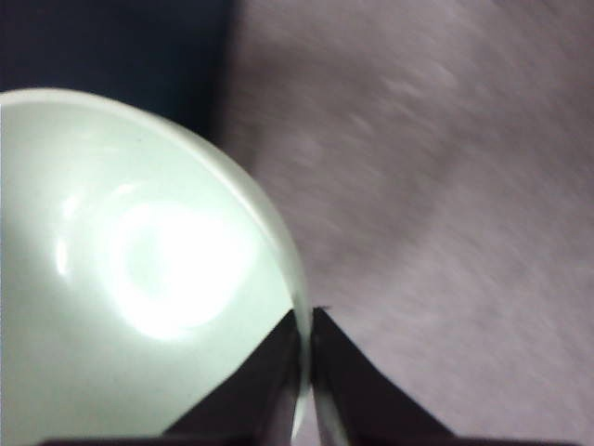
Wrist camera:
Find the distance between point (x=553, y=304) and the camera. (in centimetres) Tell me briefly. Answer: Somewhere near 19.7 centimetres.
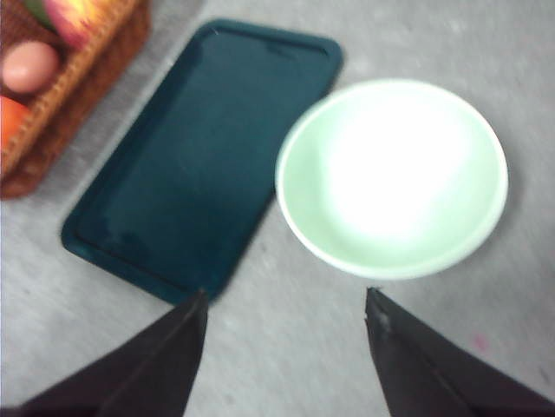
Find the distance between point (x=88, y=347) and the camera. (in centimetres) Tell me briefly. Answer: Somewhere near 29.9 centimetres.
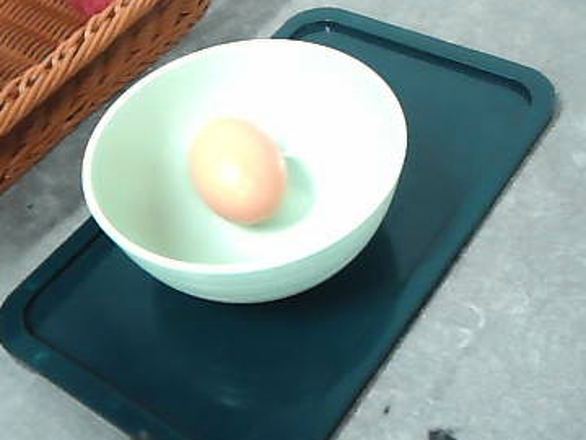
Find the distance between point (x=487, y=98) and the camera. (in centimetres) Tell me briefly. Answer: Somewhere near 39.0 centimetres.
